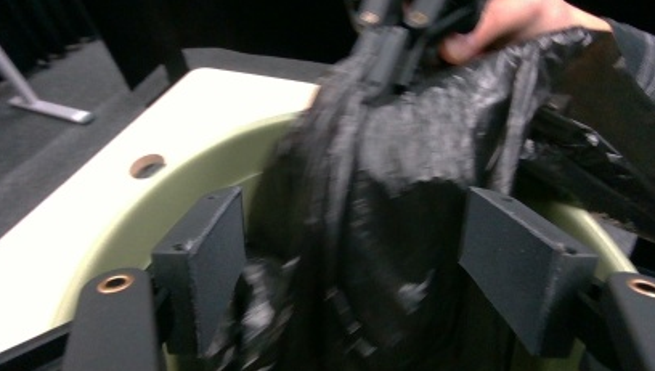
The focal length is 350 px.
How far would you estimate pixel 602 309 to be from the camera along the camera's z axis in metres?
0.062

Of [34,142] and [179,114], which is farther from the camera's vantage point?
[34,142]

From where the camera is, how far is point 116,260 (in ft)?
0.491

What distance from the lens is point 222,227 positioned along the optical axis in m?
0.082

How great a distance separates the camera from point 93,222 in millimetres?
401

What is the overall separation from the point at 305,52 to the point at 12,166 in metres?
1.319

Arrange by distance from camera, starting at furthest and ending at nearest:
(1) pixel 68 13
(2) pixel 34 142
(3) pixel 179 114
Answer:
(1) pixel 68 13, (2) pixel 34 142, (3) pixel 179 114

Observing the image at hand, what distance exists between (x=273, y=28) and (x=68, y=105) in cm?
115.8

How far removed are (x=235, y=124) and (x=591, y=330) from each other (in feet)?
1.640

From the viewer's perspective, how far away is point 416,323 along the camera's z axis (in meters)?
0.132

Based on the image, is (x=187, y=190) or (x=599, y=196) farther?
(x=187, y=190)

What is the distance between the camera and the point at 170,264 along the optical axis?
6.6 cm

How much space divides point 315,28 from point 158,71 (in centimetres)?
102.5

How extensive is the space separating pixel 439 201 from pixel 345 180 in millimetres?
35

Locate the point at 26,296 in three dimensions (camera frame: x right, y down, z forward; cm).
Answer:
(-30.1, 11.1, 34.2)

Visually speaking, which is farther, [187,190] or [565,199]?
[187,190]

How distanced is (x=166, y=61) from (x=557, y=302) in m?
1.797

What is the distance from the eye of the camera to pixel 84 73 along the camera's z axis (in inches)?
75.83

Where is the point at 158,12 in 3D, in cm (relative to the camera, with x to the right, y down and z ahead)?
(-68.3, -70.0, 138.9)

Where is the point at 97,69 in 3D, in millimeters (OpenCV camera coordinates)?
(-1307, -656, 1947)

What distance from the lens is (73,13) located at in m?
2.027

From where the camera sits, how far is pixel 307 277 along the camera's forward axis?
0.135 meters

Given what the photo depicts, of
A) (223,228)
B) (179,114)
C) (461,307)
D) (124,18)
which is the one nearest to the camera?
(223,228)
